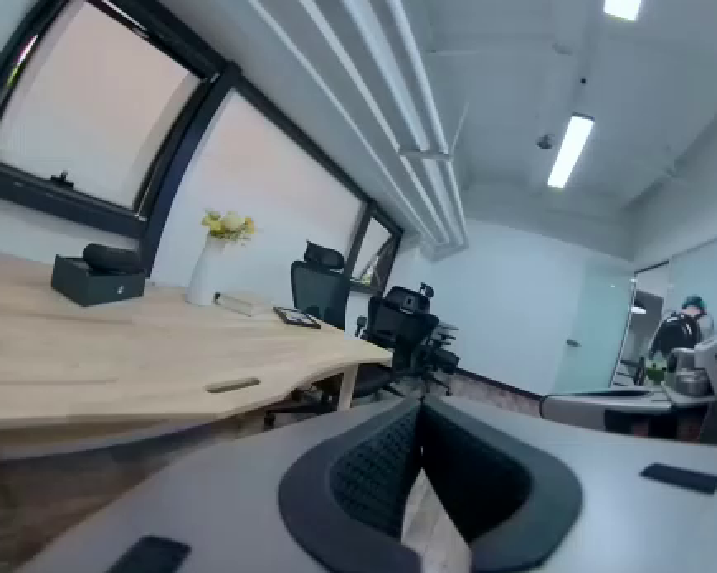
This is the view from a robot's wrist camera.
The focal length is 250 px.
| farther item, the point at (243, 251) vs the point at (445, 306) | point at (445, 306) |
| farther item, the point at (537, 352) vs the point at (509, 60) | point at (537, 352) |
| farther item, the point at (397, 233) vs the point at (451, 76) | point at (397, 233) |
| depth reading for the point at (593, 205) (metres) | 2.70 |
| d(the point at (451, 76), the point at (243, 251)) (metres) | 2.52 |
